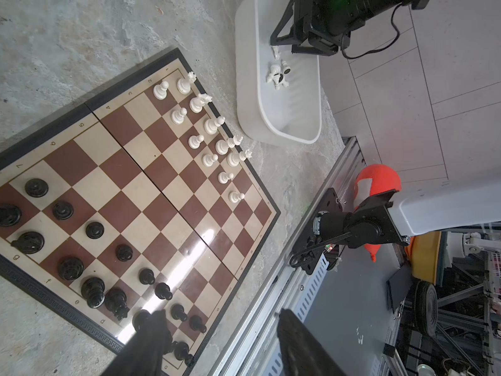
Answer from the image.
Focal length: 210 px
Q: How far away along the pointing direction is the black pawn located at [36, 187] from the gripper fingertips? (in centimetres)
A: About 11.4 centimetres.
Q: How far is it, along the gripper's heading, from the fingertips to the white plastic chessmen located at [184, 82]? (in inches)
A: About 9.7 inches.
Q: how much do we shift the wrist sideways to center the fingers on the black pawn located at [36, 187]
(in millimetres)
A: Left: 164 millimetres.
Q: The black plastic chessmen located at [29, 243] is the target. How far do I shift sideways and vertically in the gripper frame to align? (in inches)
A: Left: 6.4 inches, down: 0.9 inches.
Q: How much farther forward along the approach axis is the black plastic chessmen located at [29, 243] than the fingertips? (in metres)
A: About 0.086 metres.
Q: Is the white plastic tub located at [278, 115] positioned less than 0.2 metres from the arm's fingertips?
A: No.
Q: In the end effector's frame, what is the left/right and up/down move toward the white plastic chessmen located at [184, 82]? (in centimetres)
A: Left: 4.6 centimetres, up: 9.3 centimetres.
